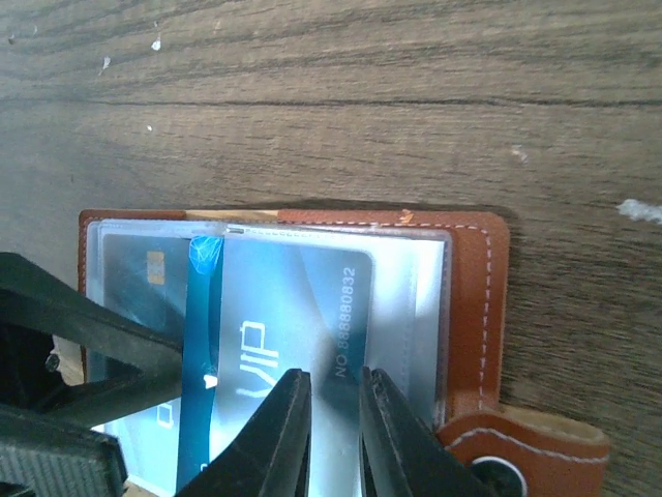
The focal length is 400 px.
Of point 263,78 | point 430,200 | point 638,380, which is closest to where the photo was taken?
point 638,380

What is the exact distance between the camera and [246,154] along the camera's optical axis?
0.411ft

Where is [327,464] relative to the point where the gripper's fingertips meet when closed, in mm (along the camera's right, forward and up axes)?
(-2, 4, -19)

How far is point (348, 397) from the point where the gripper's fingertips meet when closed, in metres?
0.003

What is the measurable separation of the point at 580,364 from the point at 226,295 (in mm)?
85

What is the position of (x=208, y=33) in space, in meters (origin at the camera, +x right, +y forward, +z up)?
(-0.040, 0.134, 0.072)

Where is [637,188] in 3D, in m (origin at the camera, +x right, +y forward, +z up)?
(0.058, 0.075, 0.011)

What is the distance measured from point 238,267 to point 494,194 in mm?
66

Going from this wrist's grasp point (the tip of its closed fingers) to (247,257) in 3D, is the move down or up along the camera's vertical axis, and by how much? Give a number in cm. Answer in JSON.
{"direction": "up", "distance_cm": 3.2}

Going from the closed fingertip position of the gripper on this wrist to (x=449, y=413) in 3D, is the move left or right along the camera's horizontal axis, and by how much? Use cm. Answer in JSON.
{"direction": "right", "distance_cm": 2.4}

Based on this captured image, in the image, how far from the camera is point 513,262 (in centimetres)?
8.6

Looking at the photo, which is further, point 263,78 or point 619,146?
point 263,78

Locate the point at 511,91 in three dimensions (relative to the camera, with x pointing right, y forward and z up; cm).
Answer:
(3.9, 8.6, 3.4)

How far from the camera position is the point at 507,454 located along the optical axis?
0.074m

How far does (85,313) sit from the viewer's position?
0.120 m

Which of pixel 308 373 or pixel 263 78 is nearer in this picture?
pixel 308 373

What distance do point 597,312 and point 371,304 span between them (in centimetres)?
4.5

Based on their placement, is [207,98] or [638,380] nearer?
[638,380]

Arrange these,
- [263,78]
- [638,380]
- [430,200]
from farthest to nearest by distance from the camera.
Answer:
[263,78]
[430,200]
[638,380]

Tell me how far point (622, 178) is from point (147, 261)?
0.427 feet

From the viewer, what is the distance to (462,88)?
0.298ft

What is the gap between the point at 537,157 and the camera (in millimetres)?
83

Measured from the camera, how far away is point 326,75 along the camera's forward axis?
4.32 inches

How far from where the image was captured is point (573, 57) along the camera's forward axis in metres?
0.080

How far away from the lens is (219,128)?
0.131 metres

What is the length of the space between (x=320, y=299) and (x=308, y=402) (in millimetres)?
24
